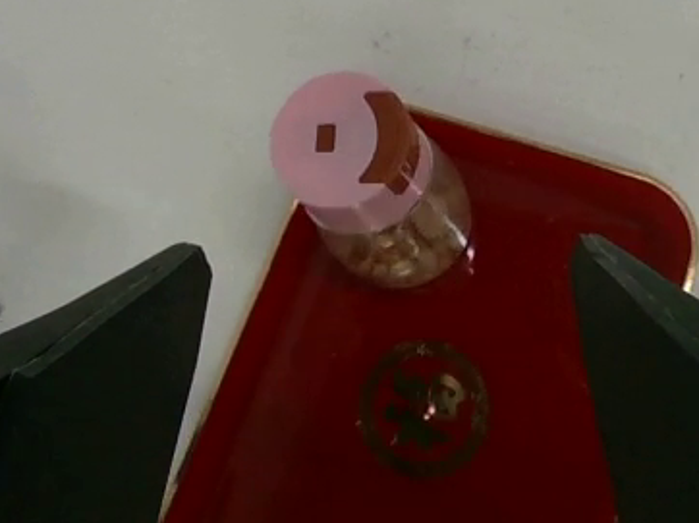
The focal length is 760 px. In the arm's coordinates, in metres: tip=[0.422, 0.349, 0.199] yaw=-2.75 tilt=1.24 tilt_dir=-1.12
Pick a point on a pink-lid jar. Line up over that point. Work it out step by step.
Pink-lid jar: at (385, 199)
Going straight down, the gripper lands at: (476, 357)
Error right in the picture: about -0.017 m
Error up in the picture: about 0.037 m
Picture right, in the arm's axes = (cos(yaw), sin(yaw)) = (cos(-2.75), sin(-2.75)) = (-0.924, -0.382)
Picture up, in the arm's axes = (-sin(yaw), cos(yaw)) = (0.382, -0.924)
Move = error right * picture right + error up * picture up = -0.017 * (-0.924, -0.382) + 0.037 * (0.382, -0.924) = (0.030, -0.028) m
Goal = tip + move = (0.422, 0.349) + (0.030, -0.028) = (0.452, 0.321) m
Distance to move = sqrt(0.030^2 + (-0.028)^2) = 0.041 m
Lined up already (within 0.02 m)? 0.041 >= 0.02, so no
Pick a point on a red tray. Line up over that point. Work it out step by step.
Red tray: at (317, 500)
Going straight down, the gripper lands at: (476, 357)
Error right in the picture: about -0.067 m
Error up in the picture: about -0.056 m
Picture right, in the arm's axes = (cos(yaw), sin(yaw)) = (cos(-2.75), sin(-2.75)) = (-0.924, -0.382)
Picture up, in the arm's axes = (-sin(yaw), cos(yaw)) = (0.382, -0.924)
Move = error right * picture right + error up * picture up = -0.067 * (-0.924, -0.382) + (-0.056) * (0.382, -0.924) = (0.041, 0.077) m
Goal = tip + move = (0.422, 0.349) + (0.041, 0.077) = (0.463, 0.426) m
Distance to move = sqrt(0.041^2 + 0.077^2) = 0.087 m
Lined up already (within 0.02 m)? 0.087 >= 0.02, so no
